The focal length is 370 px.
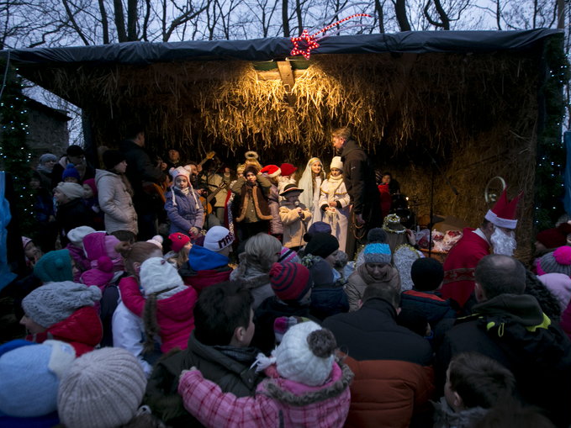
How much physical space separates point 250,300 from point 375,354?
0.66 m

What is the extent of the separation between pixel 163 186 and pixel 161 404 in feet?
17.3

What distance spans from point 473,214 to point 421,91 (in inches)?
118

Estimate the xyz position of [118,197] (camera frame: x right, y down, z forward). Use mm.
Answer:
(-2157, -221, 4976)

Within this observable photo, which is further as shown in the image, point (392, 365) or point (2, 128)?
point (2, 128)

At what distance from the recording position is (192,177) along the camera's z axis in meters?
7.51

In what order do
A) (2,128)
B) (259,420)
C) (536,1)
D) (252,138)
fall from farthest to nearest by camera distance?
(536,1) > (252,138) > (2,128) > (259,420)

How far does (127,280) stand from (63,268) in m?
0.97

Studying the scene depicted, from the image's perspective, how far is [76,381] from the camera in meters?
1.32

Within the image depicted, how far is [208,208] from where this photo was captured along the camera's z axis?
7714 mm

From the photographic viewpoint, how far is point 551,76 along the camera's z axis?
14.9ft

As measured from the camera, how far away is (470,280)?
321cm

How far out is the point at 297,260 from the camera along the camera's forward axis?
9.99 feet

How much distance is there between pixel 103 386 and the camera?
4.34 feet

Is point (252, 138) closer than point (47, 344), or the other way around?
point (47, 344)

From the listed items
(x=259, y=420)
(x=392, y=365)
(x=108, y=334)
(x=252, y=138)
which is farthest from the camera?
(x=252, y=138)

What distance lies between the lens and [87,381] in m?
1.31

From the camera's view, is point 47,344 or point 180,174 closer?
point 47,344

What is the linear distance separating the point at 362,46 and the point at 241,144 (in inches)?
170

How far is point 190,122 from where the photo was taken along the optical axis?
747 centimetres

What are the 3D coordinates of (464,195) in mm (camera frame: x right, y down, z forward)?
(3953, -410, 7856)

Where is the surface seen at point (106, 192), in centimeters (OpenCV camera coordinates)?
(-225, -27, 483)

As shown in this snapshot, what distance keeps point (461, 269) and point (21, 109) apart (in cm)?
593
